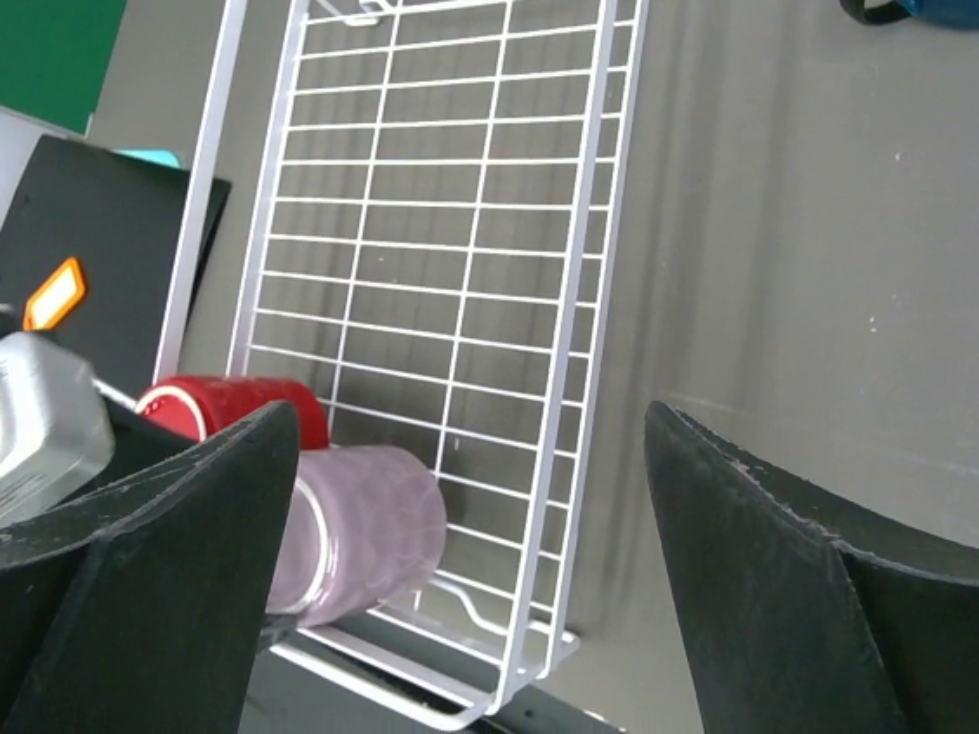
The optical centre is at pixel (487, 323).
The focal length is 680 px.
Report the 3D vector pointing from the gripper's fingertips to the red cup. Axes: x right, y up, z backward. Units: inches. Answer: [-6.1, -0.9, -8.4]
